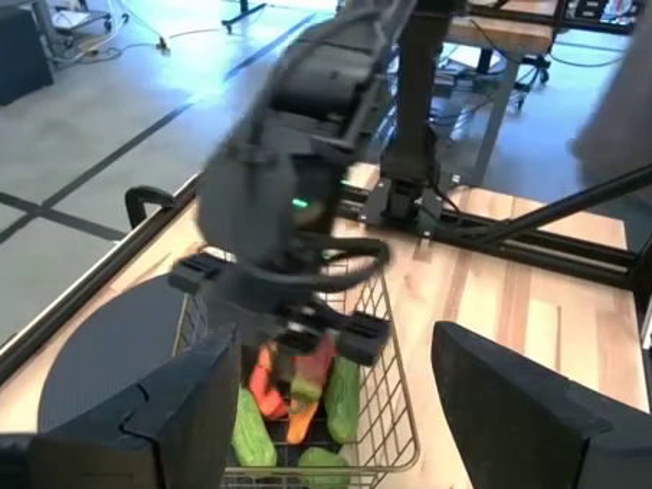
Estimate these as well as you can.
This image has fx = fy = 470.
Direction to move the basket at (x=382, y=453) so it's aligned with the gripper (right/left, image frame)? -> left
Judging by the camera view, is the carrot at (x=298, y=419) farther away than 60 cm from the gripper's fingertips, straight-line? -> nope
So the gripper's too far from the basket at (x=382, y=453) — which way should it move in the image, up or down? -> down
